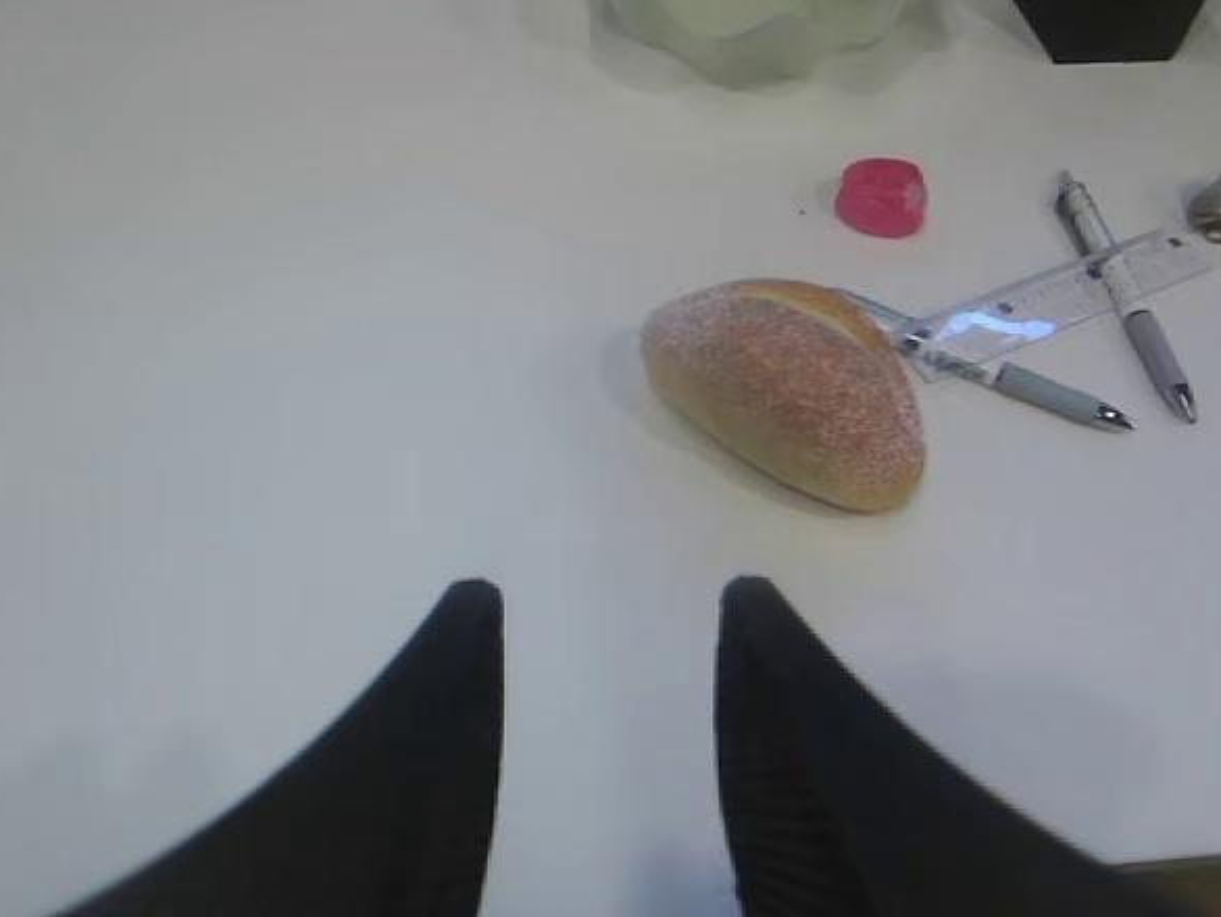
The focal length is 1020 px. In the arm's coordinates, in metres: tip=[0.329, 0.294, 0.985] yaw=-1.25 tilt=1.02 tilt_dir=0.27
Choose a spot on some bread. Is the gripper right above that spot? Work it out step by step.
Bread: pixel (788, 388)
Spot straight below the gripper: below the picture
Error right in the picture ≈ 0.080 m
Error up in the picture ≈ 0.166 m
Picture right, in the arm's axes = (cos(yaw), sin(yaw)) = (cos(-1.25), sin(-1.25)) = (0.315, -0.949)
Picture up, in the arm's axes = (-sin(yaw), cos(yaw)) = (0.949, 0.315)
Move = error right × picture right + error up × picture up = 0.080 × (0.315, -0.949) + 0.166 × (0.949, 0.315) = (0.183, -0.024) m
Goal = tip + move = (0.329, 0.294) + (0.183, -0.024) = (0.512, 0.270) m
Distance to move = √(0.183² + (-0.024)²) = 0.185 m
Lined up (within 0.02 m)? 0.185 ≥ 0.02, so no
